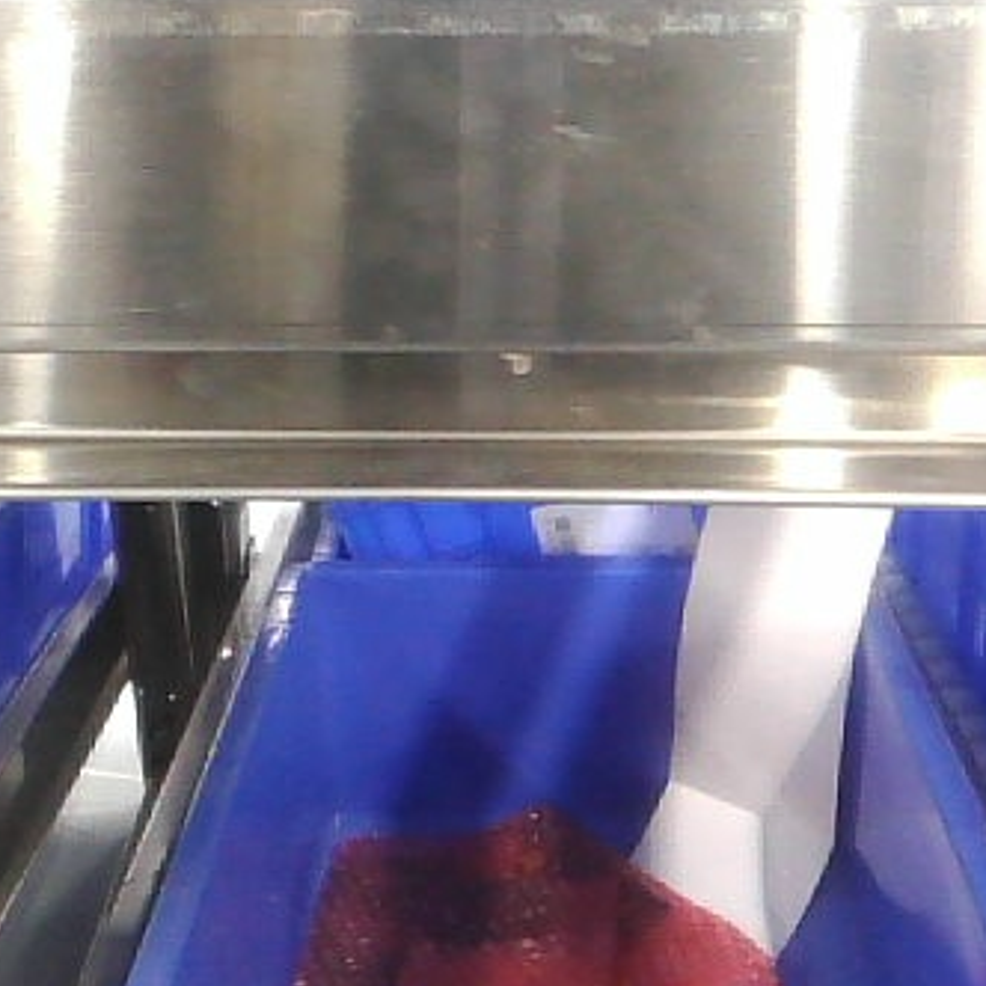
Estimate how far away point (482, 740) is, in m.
0.913
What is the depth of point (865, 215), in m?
0.264
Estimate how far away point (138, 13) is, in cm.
26.1
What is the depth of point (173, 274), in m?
0.273
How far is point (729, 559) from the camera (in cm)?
86.5
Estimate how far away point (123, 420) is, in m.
0.313
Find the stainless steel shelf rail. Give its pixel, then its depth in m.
(975, 239), 0.265 m
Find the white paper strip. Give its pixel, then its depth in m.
(779, 598), 0.841 m
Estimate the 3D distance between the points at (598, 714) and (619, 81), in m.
0.701
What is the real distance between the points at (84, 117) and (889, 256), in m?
0.149
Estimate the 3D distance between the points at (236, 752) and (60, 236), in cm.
50.5
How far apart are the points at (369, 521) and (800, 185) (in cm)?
69.8
